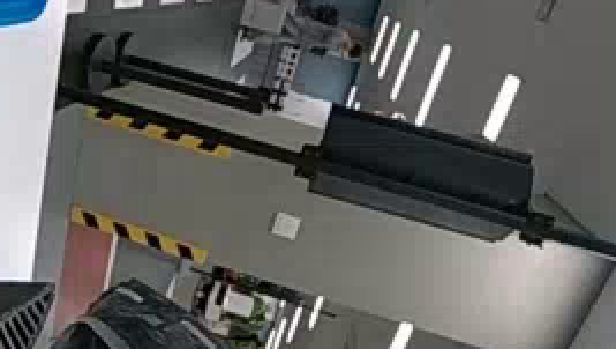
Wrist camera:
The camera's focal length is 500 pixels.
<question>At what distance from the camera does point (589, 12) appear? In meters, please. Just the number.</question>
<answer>3.256</answer>
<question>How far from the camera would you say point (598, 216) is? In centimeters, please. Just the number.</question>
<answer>269.6</answer>
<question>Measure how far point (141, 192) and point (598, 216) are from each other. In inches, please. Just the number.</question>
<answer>89.6</answer>
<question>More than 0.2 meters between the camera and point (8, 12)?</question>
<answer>Yep</answer>
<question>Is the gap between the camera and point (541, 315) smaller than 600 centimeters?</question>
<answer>Yep</answer>
